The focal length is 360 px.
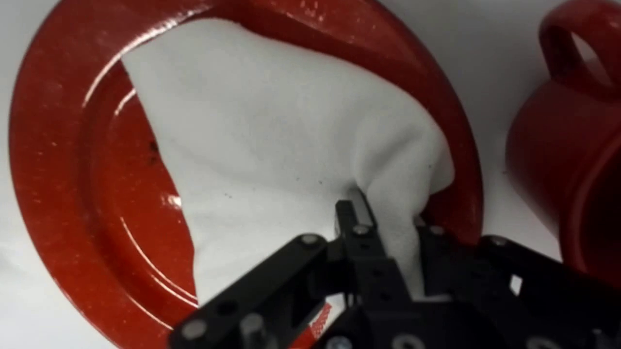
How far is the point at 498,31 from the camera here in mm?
164

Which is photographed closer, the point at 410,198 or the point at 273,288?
the point at 273,288

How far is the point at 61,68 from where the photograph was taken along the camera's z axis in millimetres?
183

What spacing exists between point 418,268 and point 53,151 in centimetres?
20.5

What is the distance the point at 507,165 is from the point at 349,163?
0.270ft

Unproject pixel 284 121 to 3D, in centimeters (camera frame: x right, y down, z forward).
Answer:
(-1.2, -2.6, 17.0)

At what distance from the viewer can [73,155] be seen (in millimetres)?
205

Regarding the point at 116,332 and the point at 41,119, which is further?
the point at 116,332

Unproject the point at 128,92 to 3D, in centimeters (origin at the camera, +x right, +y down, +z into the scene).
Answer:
(-9.9, -4.5, 19.5)

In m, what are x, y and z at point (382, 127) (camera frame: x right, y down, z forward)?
(0.032, -0.021, 0.155)

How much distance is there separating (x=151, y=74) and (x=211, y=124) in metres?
0.04

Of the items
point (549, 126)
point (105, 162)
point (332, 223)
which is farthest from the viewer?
point (105, 162)

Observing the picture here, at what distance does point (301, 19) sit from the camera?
0.511ft

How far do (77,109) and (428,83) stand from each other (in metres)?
0.18

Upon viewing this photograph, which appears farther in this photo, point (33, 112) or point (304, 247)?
point (33, 112)

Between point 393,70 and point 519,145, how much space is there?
66mm

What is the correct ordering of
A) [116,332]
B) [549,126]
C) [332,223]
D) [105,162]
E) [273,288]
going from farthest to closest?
[116,332], [105,162], [332,223], [549,126], [273,288]

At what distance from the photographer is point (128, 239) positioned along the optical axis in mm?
231

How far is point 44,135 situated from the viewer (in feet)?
0.65

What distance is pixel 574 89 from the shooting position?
0.13m

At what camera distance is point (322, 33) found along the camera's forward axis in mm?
158

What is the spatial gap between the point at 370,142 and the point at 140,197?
14.8 centimetres

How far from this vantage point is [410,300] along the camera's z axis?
88 mm
